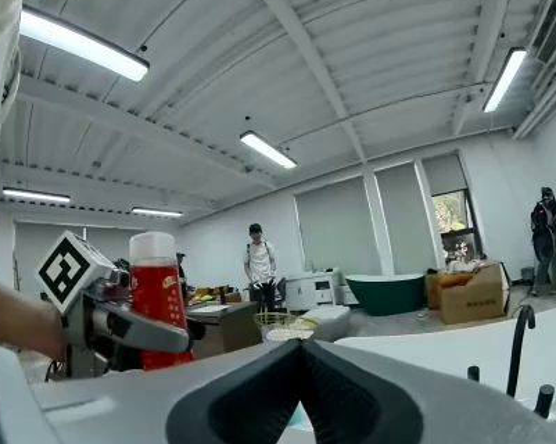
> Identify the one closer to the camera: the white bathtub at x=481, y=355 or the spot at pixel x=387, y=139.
the white bathtub at x=481, y=355
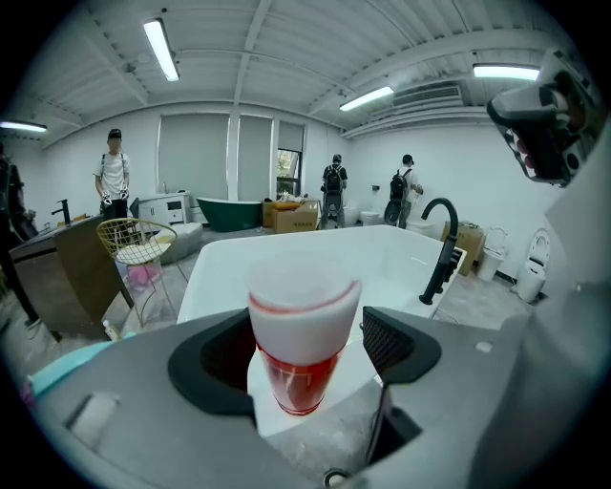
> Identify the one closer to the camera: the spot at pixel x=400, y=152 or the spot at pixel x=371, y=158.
the spot at pixel x=400, y=152
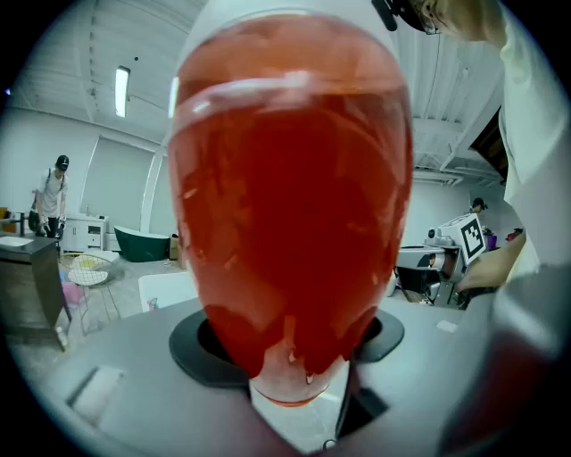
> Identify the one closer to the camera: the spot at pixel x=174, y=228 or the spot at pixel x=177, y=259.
the spot at pixel x=177, y=259
